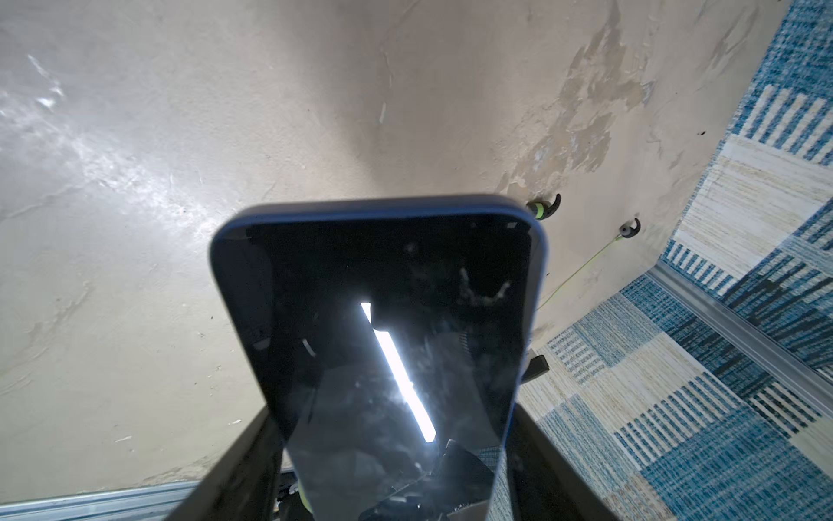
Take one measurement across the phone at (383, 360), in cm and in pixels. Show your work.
Actual span ≈ 6.7 cm
Edge pixels: (251, 366), (524, 354)
Span in pixels = √((524 - 251)² + (366 - 354)²) = 273 px
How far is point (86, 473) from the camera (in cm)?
22.6
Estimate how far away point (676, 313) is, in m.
0.590
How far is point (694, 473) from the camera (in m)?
0.496
